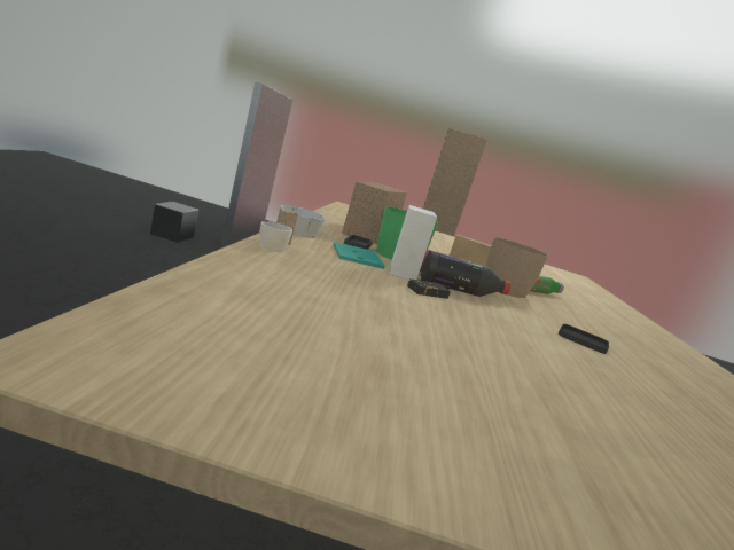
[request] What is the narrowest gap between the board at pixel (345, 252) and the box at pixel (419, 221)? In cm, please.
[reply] 1.2
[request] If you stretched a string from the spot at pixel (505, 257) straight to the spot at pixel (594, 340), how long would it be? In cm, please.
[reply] 26.8
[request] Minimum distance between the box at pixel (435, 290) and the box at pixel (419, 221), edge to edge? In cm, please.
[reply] 3.7
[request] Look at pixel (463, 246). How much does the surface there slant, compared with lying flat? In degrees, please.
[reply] 90
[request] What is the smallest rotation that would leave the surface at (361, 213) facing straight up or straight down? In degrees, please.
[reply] 90
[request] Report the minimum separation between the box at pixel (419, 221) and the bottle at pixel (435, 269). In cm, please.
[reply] 1.0
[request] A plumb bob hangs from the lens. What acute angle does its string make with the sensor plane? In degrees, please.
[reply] 14
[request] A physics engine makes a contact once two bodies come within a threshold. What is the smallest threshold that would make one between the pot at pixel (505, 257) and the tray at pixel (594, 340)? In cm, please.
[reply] 16.5
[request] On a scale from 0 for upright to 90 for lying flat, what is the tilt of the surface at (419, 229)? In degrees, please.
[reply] 0
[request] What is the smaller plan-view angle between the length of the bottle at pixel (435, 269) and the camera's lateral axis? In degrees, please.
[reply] 1
